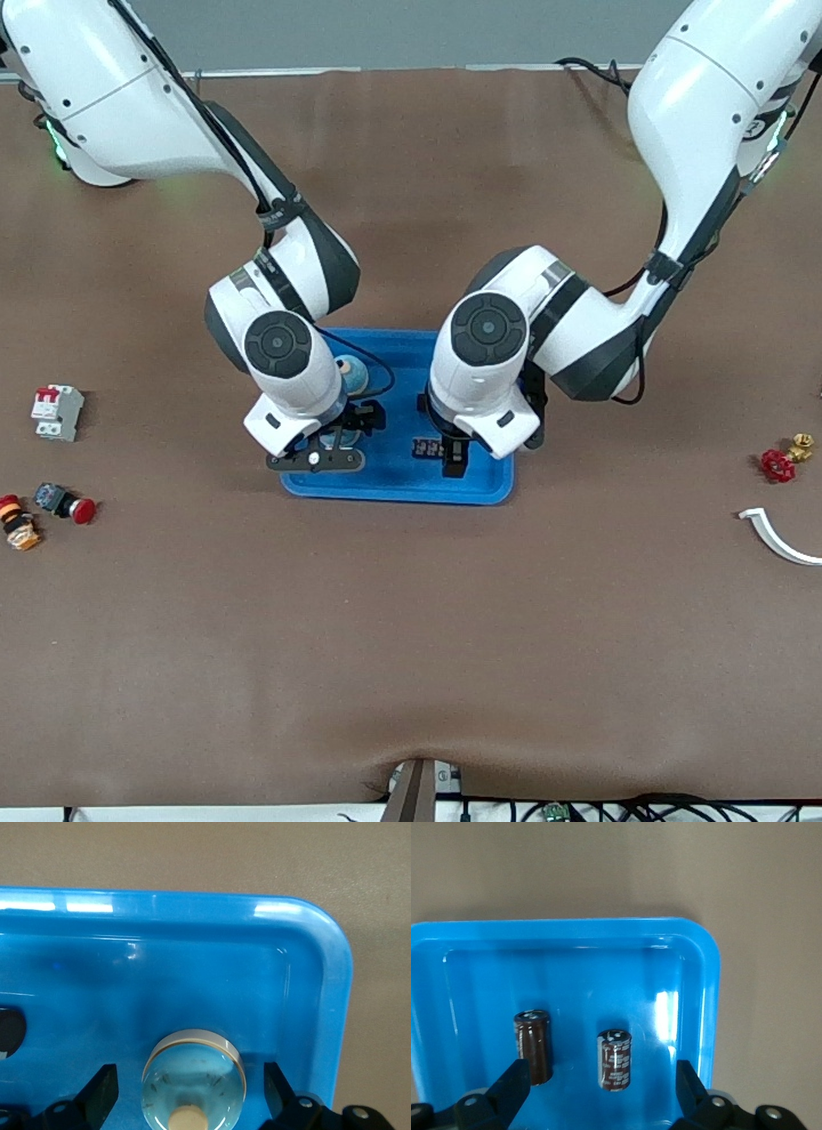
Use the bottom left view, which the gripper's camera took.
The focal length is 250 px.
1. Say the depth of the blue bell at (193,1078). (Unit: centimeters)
12.6 cm
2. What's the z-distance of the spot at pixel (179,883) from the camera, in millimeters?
143 mm
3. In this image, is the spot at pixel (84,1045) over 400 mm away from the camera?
nope
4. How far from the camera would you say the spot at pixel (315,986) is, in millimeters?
124 mm
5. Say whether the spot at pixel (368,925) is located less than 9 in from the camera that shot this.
yep
